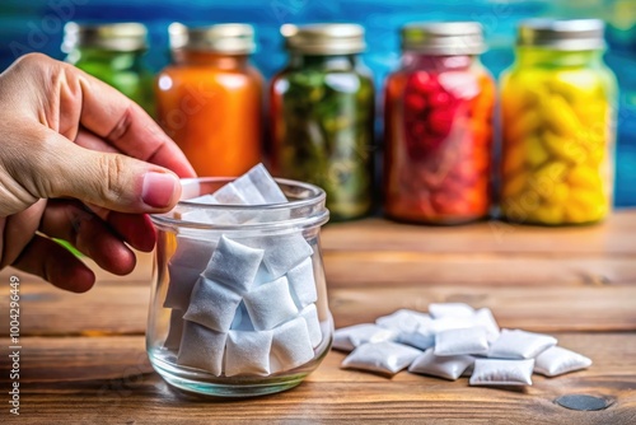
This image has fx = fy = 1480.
range to the red filled jar at (440, 126) ... 96.6 centimeters
proximity winner the silver jar lid at (562, 33) vs the glass jar at (238, 293) ... The glass jar
the pile of white pouch at (453, 346) z distance from camera ... 68.5 centimeters
closer: the white pouch at (380, 358) or point (421, 0) ... The white pouch at (380, 358)
point-to-point distance point (438, 219)–the pickled vegetable jar at (557, 126) ... 10.0 centimeters
the pickled vegetable jar at (557, 126) observed depth ... 95.7 centimeters
point (172, 265) z distance from camera ... 65.1 centimeters
Euclidean point (421, 0)–the red filled jar at (440, 126) ... 12.3 centimeters
